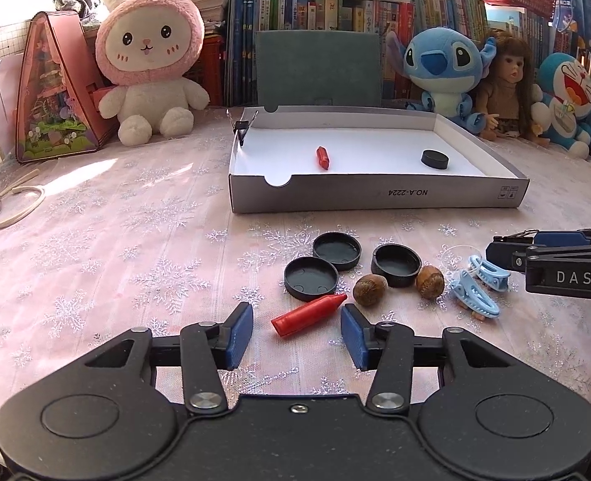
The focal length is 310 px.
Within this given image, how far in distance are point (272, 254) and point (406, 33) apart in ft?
1.75

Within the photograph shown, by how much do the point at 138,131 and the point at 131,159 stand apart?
0.06 meters

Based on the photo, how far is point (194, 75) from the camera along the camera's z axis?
476 mm

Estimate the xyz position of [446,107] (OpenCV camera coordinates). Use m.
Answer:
(0.268, -0.235, 0.466)

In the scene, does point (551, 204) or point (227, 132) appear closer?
point (551, 204)

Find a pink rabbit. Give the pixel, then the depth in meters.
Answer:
(147, 64), 0.346 meters

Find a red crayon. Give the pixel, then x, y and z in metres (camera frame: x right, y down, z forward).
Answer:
(323,158), at (0.029, -0.086, 0.316)

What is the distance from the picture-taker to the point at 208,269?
0.20 metres

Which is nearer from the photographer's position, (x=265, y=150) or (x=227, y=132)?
(x=265, y=150)

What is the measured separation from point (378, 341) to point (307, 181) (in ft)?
0.52

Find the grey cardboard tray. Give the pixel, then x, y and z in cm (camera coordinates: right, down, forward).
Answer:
(376,197), at (6.7, -3.5, 25.0)

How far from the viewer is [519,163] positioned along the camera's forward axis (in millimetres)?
382

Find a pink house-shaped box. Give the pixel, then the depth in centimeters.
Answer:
[58, 93], 33.2 centimeters

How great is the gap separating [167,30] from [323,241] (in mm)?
362

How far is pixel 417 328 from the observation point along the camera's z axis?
16.6 cm

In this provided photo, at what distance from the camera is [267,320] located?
17.0cm

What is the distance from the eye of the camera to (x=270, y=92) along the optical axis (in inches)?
18.51

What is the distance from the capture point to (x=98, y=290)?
0.581 ft

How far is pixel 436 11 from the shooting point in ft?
1.60

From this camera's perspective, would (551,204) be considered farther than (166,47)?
No

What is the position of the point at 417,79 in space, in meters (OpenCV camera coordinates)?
(0.218, -0.288, 0.472)

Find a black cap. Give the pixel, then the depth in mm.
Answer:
[435, 158], 328 mm
